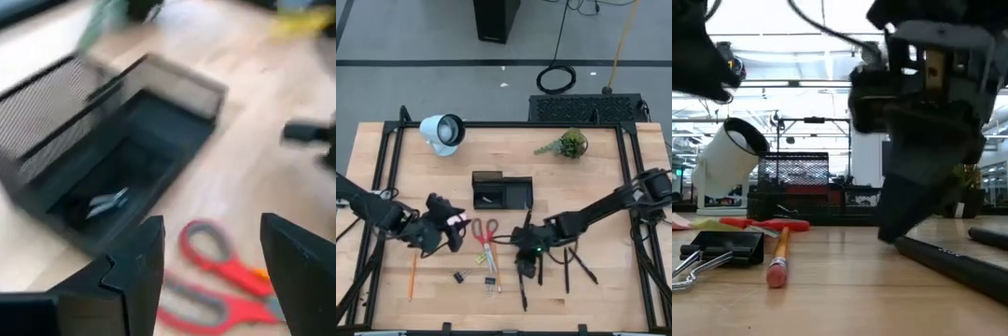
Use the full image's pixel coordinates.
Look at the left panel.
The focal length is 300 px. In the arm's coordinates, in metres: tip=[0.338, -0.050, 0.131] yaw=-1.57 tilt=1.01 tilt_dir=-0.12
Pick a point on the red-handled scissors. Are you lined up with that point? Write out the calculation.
Red-handled scissors: pixel (222, 271)
Where the gripper would land, going straight down: (162, 314)
Gap right in the picture ~ 0.048 m
Gap up in the picture ~ 0.034 m
Picture right, in the arm's axes = (cos(yaw), sin(yaw)) = (cos(-1.57), sin(-1.57)) = (0.001, -1.000)
Picture up, in the arm's axes = (-sin(yaw), cos(yaw)) = (1.000, 0.001)
Move = gap right * picture right + gap up * picture up = 0.048 * (0.001, -1.000) + 0.034 * (1.000, 0.001) = (0.034, -0.048) m
Target = tip + move = (0.338, -0.050) + (0.034, -0.048) = (0.372, -0.098) m
Length of the move = sqrt(0.034**2 + (-0.048)**2) = 0.059 m
Lined up (within 0.02 m)? 0.059 >= 0.02, so no
